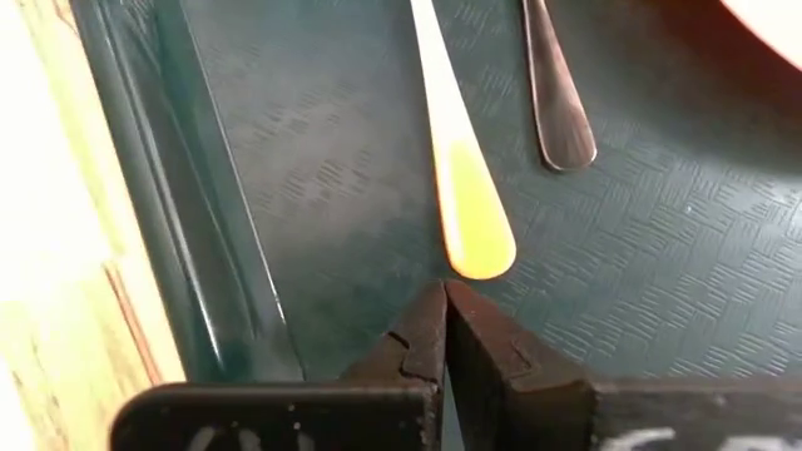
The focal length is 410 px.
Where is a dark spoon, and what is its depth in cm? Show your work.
Pixel: (553, 102)
Edges: (530, 88), (573, 80)
Apparent size = √((573 - 530)² + (88 - 80)²) = 44 px
Actual size ≈ 1.4 cm
Distance = focal length · actual size / apparent size = 410 · 1.4 / 44 = 13.0 cm
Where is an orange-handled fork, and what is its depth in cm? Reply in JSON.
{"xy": [466, 206], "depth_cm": 12.2}
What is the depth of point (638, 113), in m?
0.13
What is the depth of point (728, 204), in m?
0.13
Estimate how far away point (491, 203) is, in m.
0.12
